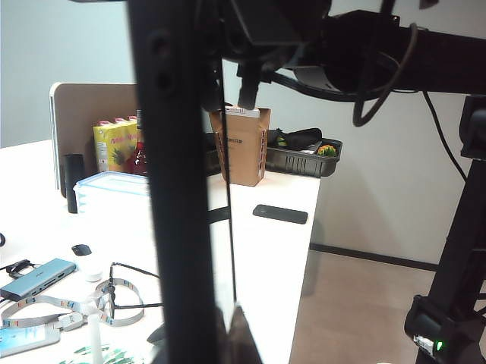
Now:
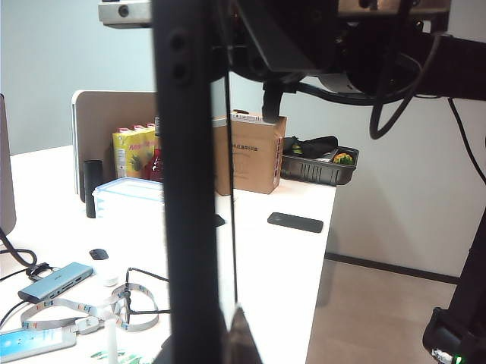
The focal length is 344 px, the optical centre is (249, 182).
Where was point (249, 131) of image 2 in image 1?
[233, 124]
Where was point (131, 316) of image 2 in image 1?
[116, 311]
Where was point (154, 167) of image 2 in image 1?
[137, 161]
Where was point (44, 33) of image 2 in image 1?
[20, 24]
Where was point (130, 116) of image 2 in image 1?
[110, 109]
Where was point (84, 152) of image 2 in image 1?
[64, 145]
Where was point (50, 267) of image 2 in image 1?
[31, 264]
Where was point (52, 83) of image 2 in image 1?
[29, 76]
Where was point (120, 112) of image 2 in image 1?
[100, 105]
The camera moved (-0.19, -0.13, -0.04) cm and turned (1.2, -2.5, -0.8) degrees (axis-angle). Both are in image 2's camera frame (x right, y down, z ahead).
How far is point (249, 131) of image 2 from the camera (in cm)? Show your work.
Match in image 1: (233, 124)
Lens distortion: small
With the camera's turn undone = (233, 124) rotated by (-1.2, 2.5, 0.8) degrees = (249, 131)
Disparity in x = 249 - 249 = 0 px, too small to triangulate
Estimated depth ≈ 128.4 cm
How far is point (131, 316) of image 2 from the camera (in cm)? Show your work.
Match in image 1: (116, 311)
Lens distortion: small
With the camera's turn undone = (116, 311) rotated by (-1.2, 2.5, 0.8) degrees = (130, 315)
Disparity in x = 130 - 131 = -1 px, too small to triangulate
Estimated depth ≈ 58.4 cm
